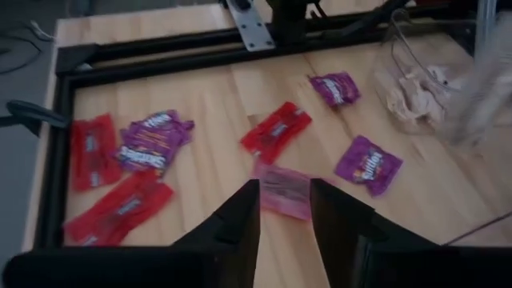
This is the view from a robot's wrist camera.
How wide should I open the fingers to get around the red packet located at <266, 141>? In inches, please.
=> That'd be about 1.9 in.
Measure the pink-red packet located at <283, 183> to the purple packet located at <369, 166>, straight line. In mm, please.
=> It comes to 124 mm.
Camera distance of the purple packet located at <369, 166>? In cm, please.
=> 35.9 cm, roughly.
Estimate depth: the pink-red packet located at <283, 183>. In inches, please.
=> It's about 13.3 in away.
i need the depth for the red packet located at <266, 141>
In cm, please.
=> About 36.7 cm.
